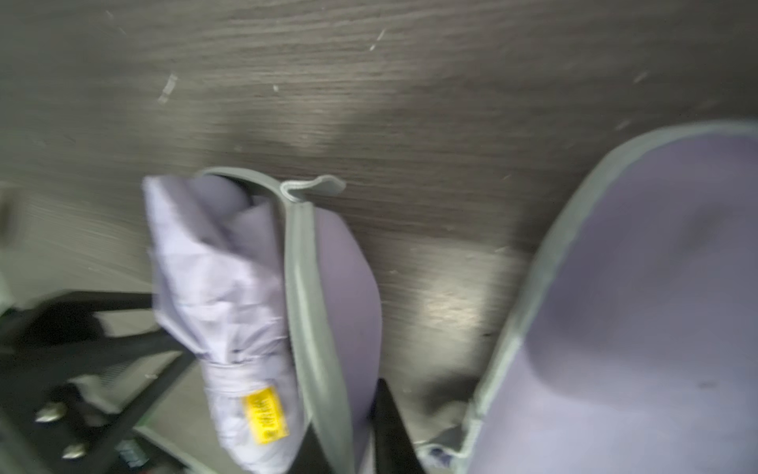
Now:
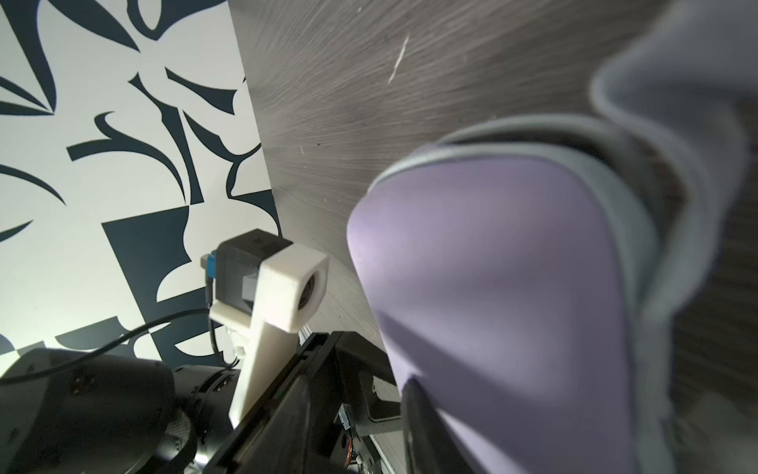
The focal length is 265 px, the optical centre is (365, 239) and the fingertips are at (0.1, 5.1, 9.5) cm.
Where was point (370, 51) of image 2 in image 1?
[137, 71]
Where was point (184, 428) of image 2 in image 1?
out of view
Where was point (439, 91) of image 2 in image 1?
[204, 122]
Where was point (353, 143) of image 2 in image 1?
[127, 145]
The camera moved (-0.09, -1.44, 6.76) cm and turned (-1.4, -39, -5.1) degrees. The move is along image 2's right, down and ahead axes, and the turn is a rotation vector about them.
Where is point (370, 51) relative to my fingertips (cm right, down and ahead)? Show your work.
In image 1: (137, 71)
Lens distortion: small
Corrected for the turn = (137, 71) rotated by (1.4, 39, 5.1) degrees = (367, 94)
Parallax in y = 94 - 51 = 43 px
Pixels from centre = 94 - 239 = -145 px
Depth = (focal length * move down - pixels from centre * move ahead) / parallax = (265 * (-1.44) - (-145) * 6.76) / 43 = (-381.6 - (-980.2)) / 43 = 598.6 / 43 = 13.9 cm
Right of the camera: about 0.3 cm
Down from the camera: about -9.2 cm
From the fingertips = (right, down, depth) - fingertips = (0.3, -9.2, 13.9) - (0.1, 5.1, 9.5) = (0.2, -14.3, 4.4) cm
Would the fingertips close on that exact spot? no
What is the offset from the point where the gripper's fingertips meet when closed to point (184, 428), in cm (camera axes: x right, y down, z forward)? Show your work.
In image 1: out of view, so can't triangulate
Estimated depth: about 16.3 cm
Right of the camera: about -11.1 cm
Down from the camera: about 10.9 cm
From the fingertips = (right, down, depth) - fingertips = (-11.1, 10.9, 16.3) - (0.1, 5.1, 9.5) = (-11.2, 5.8, 6.8) cm
Would the fingertips close on that exact spot? no
